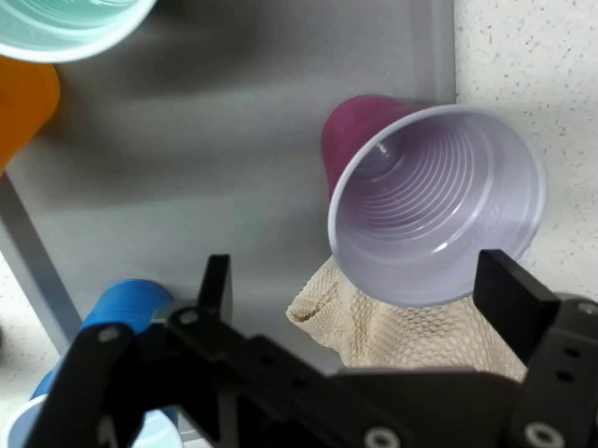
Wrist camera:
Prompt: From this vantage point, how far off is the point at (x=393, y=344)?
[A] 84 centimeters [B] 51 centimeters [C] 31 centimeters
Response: C

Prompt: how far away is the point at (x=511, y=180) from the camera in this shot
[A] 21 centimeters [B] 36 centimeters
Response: A

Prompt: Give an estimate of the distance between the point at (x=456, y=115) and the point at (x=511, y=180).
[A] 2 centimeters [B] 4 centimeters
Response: B

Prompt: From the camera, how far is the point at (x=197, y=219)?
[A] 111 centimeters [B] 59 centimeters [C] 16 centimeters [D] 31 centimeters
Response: D

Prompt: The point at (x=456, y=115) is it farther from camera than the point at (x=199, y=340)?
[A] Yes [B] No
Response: A

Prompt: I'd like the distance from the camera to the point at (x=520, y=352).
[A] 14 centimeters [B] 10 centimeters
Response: A

